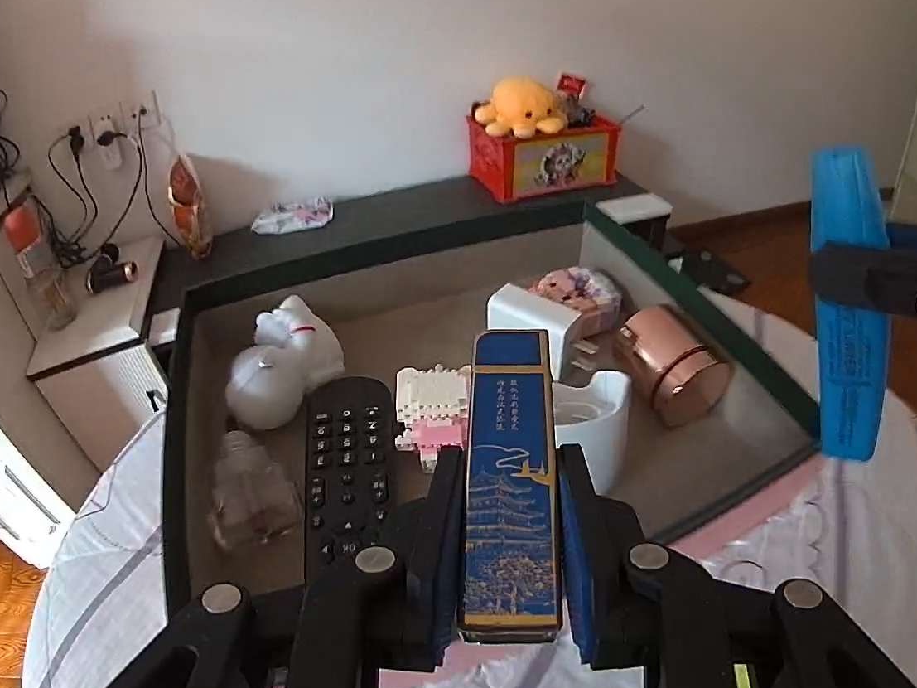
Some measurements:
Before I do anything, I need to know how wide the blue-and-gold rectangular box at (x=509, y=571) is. About 19 millimetres
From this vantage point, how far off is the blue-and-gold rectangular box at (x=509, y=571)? About 91 millimetres
